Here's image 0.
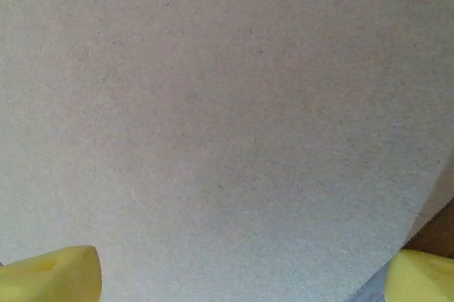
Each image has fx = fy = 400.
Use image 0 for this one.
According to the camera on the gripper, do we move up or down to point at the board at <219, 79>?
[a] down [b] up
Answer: b
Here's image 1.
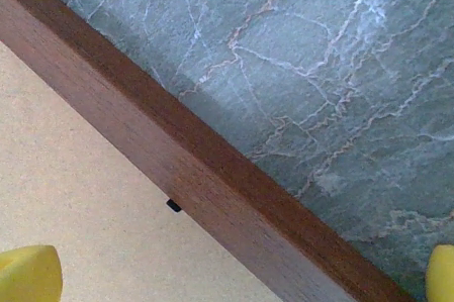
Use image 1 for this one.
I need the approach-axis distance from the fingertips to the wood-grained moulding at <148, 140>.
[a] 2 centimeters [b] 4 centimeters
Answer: a
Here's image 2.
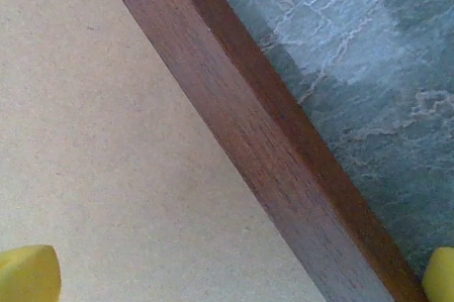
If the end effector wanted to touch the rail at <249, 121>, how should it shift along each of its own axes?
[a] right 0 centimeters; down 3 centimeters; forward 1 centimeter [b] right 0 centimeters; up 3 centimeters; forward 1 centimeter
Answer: b
